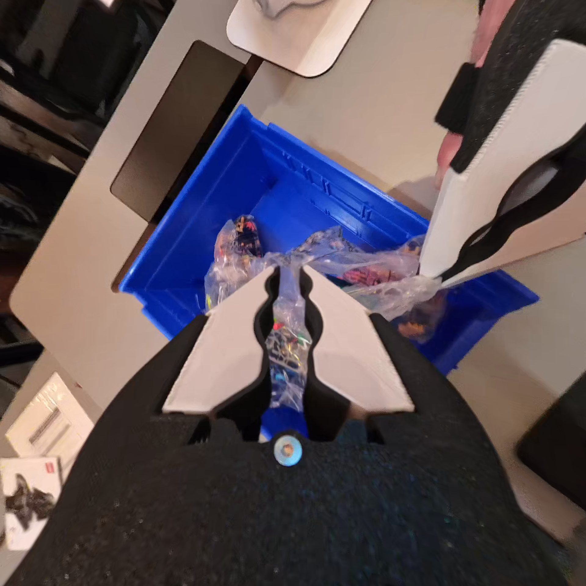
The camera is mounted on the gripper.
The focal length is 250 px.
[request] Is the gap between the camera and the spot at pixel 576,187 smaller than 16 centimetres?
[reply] Yes
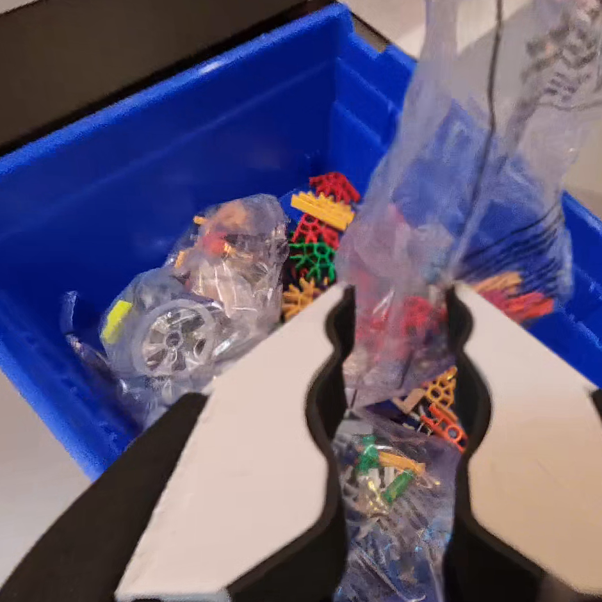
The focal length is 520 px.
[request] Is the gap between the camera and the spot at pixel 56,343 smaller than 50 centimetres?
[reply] Yes
